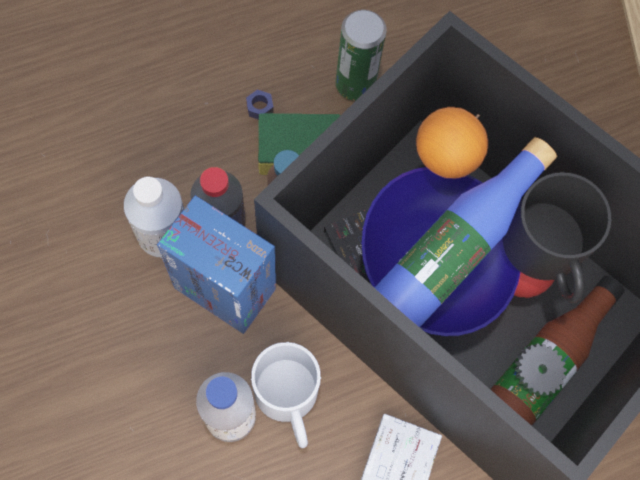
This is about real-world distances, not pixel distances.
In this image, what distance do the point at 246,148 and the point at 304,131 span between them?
8.4 centimetres

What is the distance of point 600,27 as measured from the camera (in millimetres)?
1198

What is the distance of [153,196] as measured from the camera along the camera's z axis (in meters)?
0.946

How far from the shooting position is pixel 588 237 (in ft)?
3.106

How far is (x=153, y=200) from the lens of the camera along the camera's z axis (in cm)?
94.4

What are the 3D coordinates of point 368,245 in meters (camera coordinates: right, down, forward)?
(0.052, 0.006, 0.950)

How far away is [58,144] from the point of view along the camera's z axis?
3.633 ft

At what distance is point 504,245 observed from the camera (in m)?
0.965

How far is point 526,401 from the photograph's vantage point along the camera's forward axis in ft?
3.144

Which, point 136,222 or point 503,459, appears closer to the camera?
point 503,459

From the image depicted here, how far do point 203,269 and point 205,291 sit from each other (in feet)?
0.219

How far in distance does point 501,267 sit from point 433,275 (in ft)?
0.517

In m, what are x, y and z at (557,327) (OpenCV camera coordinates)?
(0.269, 0.099, 0.994)

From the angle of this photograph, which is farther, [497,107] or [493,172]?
[493,172]

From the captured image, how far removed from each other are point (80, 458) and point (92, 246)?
0.822 ft

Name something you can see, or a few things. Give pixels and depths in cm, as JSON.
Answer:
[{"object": "mug", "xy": [286, 385], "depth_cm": 101.2}, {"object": "box", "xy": [219, 263], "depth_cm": 89.6}]

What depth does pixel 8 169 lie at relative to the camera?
1.093 metres

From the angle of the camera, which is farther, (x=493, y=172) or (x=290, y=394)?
(x=493, y=172)
